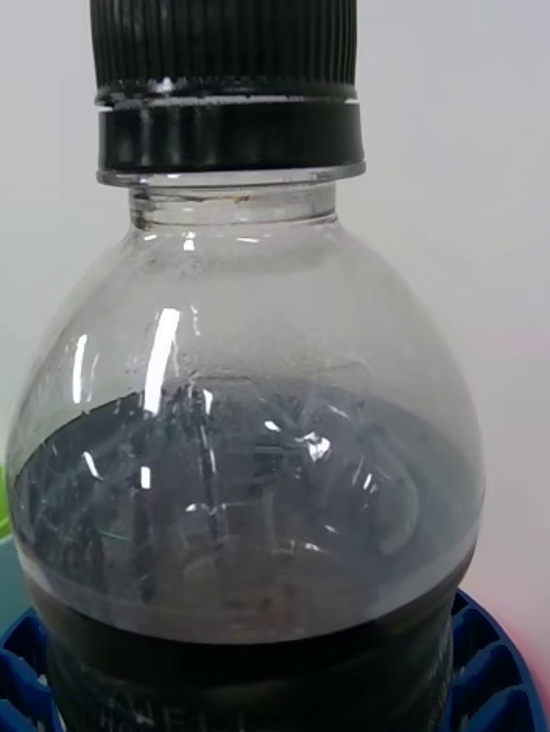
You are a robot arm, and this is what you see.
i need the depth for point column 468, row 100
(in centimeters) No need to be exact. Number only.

24

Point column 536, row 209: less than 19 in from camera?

Yes

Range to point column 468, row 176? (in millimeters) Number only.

251

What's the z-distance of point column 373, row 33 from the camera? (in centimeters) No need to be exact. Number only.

25

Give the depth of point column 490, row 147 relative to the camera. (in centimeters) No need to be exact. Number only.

24

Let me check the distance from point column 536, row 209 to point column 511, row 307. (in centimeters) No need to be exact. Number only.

4

